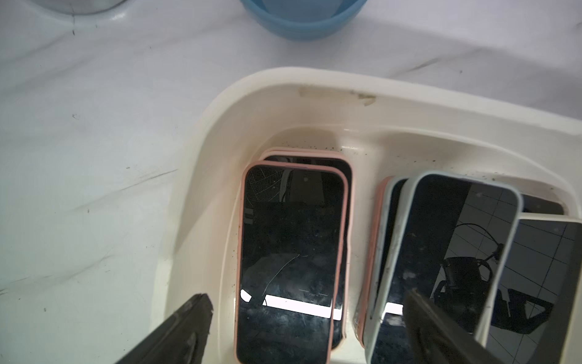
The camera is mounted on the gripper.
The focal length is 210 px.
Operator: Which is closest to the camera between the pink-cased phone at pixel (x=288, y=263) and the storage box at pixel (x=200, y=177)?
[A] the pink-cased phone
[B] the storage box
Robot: B
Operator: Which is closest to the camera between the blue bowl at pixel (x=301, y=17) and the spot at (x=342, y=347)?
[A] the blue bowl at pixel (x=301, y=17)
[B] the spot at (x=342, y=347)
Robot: A
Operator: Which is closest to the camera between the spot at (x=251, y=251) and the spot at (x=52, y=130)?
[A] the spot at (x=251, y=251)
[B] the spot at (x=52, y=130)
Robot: A
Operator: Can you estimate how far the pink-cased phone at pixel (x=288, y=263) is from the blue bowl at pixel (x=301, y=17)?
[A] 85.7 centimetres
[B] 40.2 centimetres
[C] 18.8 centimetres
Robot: C
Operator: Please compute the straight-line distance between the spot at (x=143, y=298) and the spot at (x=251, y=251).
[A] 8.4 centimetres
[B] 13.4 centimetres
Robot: B
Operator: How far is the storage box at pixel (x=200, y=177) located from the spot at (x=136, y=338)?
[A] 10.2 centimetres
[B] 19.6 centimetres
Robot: B
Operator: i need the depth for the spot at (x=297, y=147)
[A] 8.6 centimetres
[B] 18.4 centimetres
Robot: B
